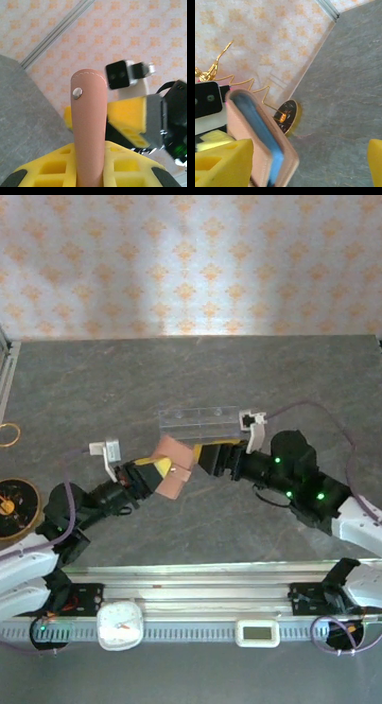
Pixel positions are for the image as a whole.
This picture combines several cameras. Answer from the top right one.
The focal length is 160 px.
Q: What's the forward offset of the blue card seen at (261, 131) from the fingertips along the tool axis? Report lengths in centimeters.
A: Along the tool axis, the blue card seen at (261, 131) sits beyond the tool tip by 2.0 cm.
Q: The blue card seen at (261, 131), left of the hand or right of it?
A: The side of the gripper that the blue card seen at (261, 131) is on is the left.
